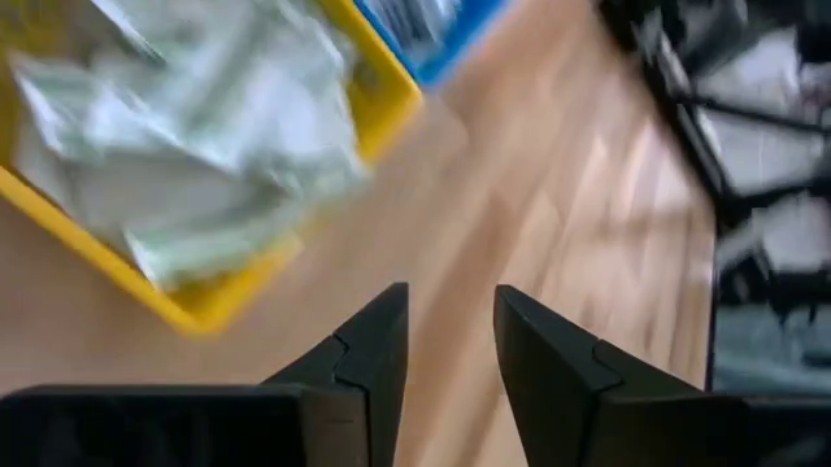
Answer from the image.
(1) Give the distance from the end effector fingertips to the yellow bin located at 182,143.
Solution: 10.5 cm in a straight line.
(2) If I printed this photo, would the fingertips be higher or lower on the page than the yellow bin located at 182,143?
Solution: In the photo, the fingertips appear lower than the yellow bin located at 182,143.
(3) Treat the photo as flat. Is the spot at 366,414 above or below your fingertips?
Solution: The spot at 366,414 appears below the fingertips in the photo.
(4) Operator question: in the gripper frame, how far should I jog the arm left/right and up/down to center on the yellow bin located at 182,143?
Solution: Shift 8.8 cm to the left and 3.7 cm up.
